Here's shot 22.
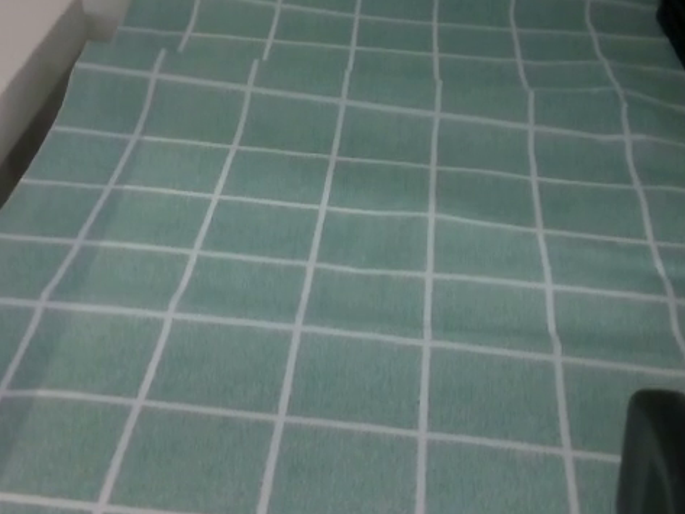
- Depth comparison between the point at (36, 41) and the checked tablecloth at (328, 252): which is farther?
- the point at (36, 41)
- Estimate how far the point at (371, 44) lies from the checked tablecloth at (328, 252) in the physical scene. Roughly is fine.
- 19 cm
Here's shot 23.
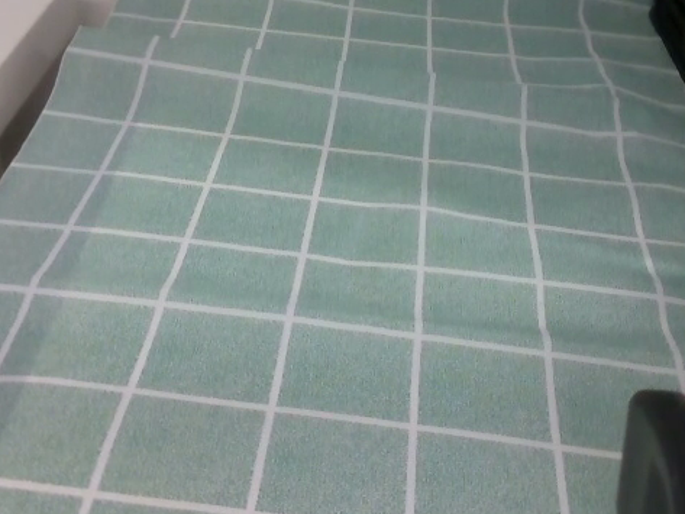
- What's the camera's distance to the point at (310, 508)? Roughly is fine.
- 30 cm
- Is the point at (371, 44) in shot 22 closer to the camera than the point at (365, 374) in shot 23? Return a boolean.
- false
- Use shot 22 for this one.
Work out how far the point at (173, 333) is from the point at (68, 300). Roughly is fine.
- 5 cm
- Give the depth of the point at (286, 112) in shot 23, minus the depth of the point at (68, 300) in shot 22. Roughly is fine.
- 10 cm
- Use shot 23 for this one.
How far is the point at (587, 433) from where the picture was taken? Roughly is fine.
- 33 cm
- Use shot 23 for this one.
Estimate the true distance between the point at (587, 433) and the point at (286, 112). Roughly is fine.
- 23 cm
